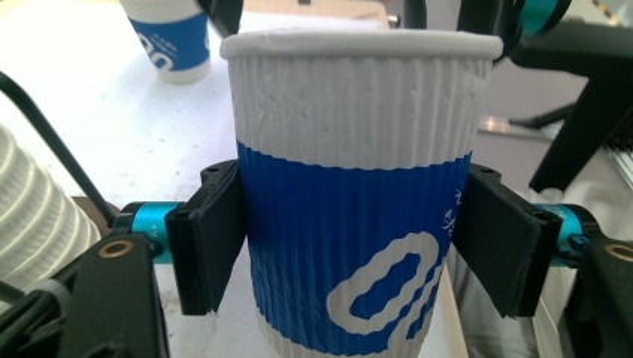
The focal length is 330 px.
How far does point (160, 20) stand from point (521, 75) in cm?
174.2

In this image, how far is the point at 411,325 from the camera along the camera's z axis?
8.7 centimetres

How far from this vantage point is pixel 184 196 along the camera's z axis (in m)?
0.253

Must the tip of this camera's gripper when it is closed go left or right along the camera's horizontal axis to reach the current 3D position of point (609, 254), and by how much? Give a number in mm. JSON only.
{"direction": "right", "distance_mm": 46}

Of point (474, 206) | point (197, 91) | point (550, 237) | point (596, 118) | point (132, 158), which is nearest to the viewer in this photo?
point (550, 237)

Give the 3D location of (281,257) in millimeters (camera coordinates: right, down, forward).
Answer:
(-9, 19, 80)

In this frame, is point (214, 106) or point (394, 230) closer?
point (394, 230)

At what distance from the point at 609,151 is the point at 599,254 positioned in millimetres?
1664

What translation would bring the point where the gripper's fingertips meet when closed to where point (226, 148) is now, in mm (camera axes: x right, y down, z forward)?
(-90, -34, 175)

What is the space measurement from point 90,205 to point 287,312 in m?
0.210

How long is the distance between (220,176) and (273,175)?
0.025 meters

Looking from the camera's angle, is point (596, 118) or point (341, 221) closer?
point (341, 221)

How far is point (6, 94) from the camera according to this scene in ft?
0.466

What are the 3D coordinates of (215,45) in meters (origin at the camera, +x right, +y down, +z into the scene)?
(-0.125, -0.165, 0.398)

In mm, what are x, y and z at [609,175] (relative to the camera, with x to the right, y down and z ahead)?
(1112, -13, 1219)

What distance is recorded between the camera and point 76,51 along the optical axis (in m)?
0.379

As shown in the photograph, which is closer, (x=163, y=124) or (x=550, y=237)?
(x=550, y=237)

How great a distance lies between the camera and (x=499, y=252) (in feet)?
0.229

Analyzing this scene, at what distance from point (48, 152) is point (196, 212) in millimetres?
291

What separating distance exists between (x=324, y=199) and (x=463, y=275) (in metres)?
0.297

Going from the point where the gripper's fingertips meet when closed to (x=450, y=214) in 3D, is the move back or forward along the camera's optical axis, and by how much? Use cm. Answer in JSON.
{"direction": "back", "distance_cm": 3.4}

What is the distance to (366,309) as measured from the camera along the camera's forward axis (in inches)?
3.10

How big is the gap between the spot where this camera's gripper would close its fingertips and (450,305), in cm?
14.4

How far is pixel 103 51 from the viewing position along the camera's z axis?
1.251ft

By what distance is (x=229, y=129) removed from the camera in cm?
30.4

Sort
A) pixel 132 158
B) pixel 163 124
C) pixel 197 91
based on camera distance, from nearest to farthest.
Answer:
pixel 132 158
pixel 163 124
pixel 197 91

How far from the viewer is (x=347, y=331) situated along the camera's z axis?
81 mm
